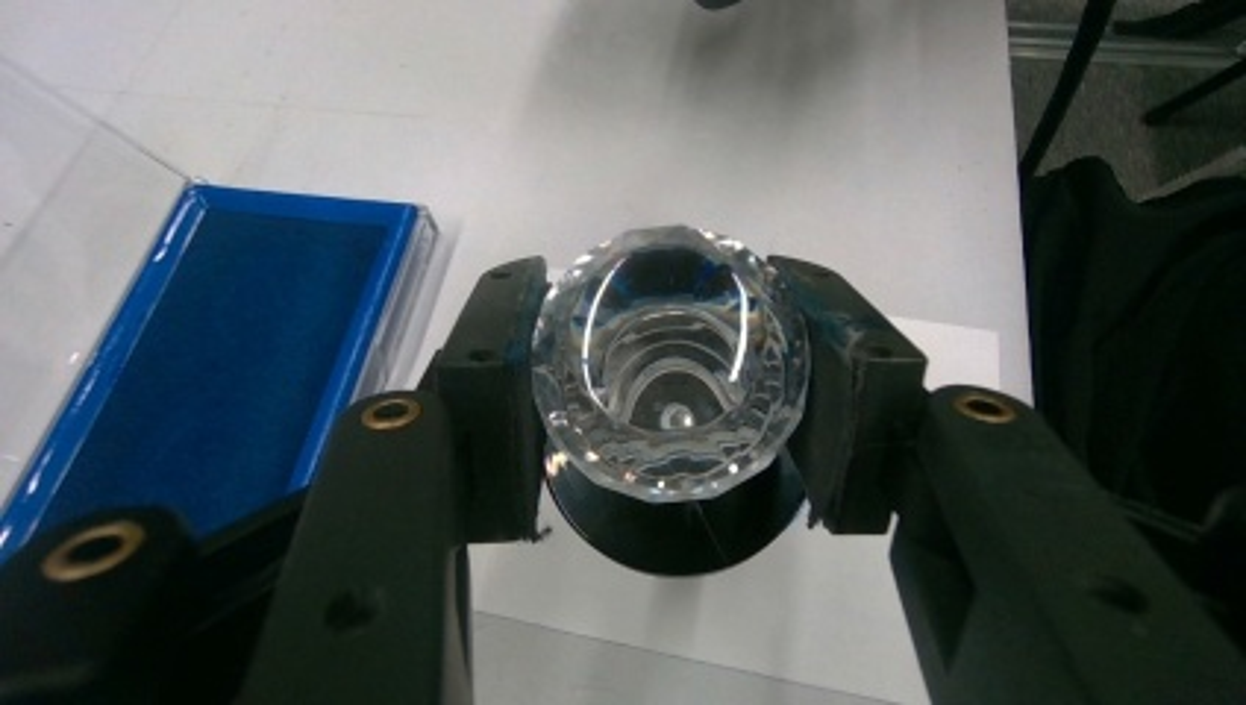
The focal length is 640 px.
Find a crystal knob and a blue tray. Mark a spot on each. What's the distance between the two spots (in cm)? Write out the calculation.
Crystal knob: at (668, 339), depth ~ 10.4 cm
Blue tray: at (254, 333), depth ~ 18.9 cm
Difference in the image plane ~ 11.7 cm
Depth difference = 18.9 - 10.4 = 8.5 cm
Total distance = sqrt(difference in the image plane**2 + depth difference**2) = sqrt(11.7**2 + 8.5**2) = 14.5 cm
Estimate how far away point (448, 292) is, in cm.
20.6
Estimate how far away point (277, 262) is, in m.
0.199
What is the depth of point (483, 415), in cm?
8.2
